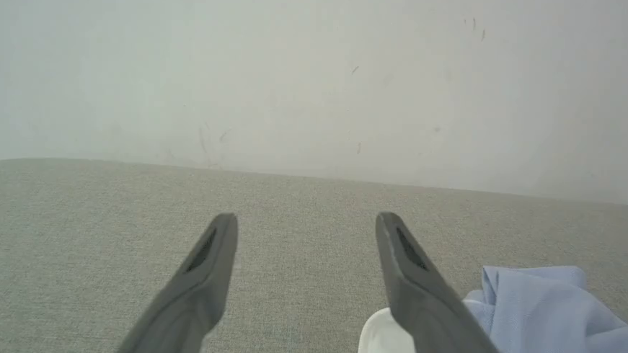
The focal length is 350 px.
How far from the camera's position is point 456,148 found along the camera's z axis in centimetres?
62.7

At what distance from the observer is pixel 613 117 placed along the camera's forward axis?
59.3 cm

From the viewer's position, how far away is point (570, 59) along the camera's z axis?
21.47 inches

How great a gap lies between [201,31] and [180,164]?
24.2 centimetres

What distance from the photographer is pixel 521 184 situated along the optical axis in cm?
66.2

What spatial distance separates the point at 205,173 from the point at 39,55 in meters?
0.362

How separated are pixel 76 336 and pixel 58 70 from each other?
50.3 centimetres

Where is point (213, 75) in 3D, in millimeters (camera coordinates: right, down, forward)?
(-161, -162, 571)

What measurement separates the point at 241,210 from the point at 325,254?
11.2 cm

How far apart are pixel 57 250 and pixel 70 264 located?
1.02 inches

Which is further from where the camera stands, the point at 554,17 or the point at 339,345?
the point at 554,17

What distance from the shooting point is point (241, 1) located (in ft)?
1.682

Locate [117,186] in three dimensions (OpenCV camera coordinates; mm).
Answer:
(-225, 11, 407)

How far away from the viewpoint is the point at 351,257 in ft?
1.063

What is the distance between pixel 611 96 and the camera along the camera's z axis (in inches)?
22.63

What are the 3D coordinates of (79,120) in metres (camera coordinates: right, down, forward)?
(-0.405, -0.096, 0.612)

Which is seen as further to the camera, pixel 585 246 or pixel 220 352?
pixel 585 246

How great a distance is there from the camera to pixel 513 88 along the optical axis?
1.875ft

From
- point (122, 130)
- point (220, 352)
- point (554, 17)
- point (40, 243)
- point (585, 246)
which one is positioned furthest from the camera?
point (122, 130)

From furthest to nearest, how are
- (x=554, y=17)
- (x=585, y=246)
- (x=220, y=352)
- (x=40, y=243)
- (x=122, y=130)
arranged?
(x=122, y=130) → (x=554, y=17) → (x=585, y=246) → (x=40, y=243) → (x=220, y=352)

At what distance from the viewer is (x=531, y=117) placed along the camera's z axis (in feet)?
1.950

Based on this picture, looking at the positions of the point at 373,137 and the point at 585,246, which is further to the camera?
the point at 373,137

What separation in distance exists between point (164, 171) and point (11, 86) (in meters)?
0.361
